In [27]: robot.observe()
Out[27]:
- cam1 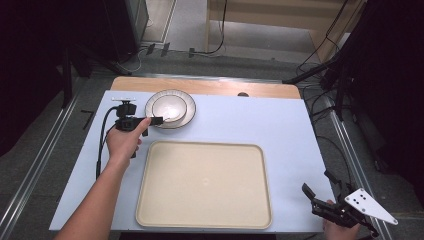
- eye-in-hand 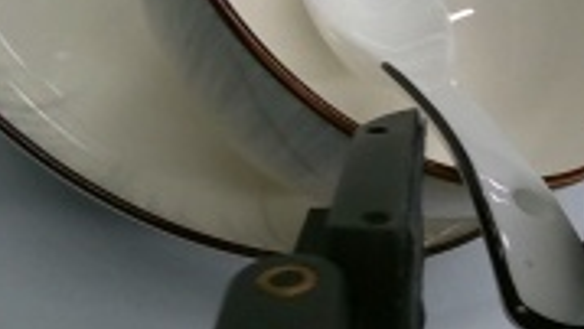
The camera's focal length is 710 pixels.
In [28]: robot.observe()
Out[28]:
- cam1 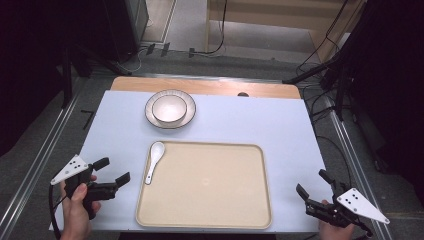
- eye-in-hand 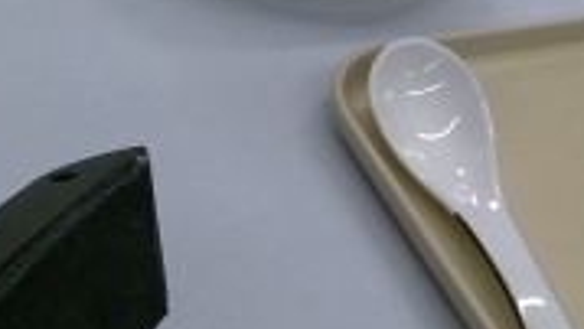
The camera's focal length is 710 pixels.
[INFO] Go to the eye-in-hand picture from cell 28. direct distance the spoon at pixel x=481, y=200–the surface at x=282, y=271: 64 millimeters
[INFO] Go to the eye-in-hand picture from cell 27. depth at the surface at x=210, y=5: 108 millimeters
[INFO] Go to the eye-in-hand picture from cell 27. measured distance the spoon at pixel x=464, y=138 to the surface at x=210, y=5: 42 millimeters
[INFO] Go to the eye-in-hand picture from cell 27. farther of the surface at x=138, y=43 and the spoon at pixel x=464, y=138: the surface at x=138, y=43
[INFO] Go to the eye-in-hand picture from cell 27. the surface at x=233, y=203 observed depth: 148 millimeters
